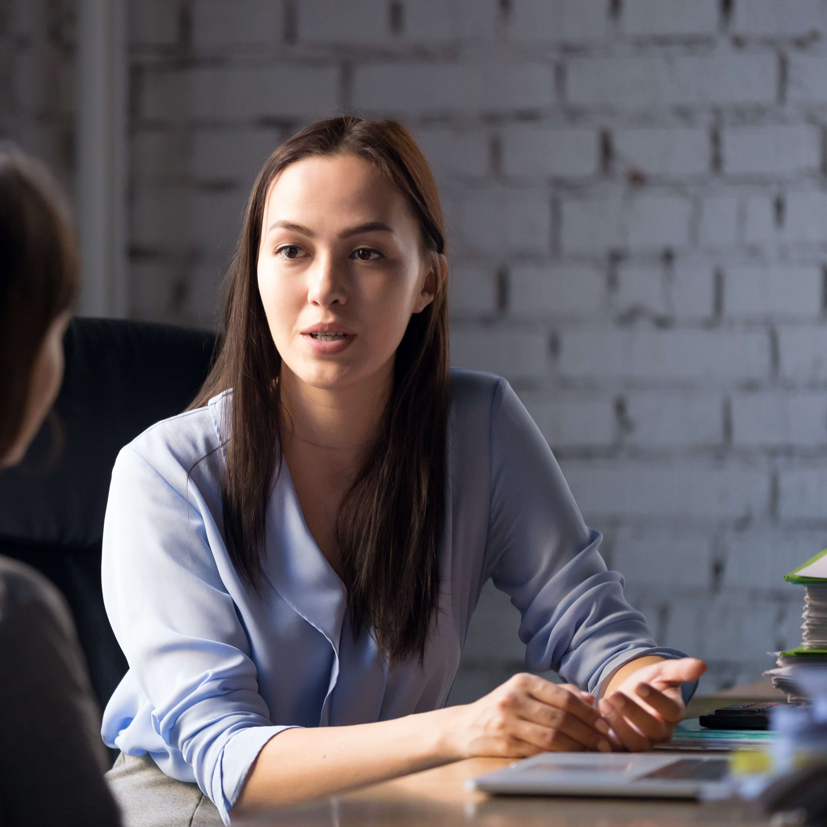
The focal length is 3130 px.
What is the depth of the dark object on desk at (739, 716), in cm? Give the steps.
Endpoints: (698, 718), (770, 718)
Real size ≈ 6.9 cm
Apparent size = 770 - 698 = 72 px
Distance = focal length * real size / apparent size = 3130 * 6.9 / 72 = 300.0 cm
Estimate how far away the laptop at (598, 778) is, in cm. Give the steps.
Endpoints: (481, 774), (724, 779)
Real size ≈ 16.8 cm
Apparent size = sqrt((724 - 481)^2 + (779 - 774)^2) = 243 px
Distance = focal length * real size / apparent size = 3130 * 16.8 / 243 = 216.4 cm
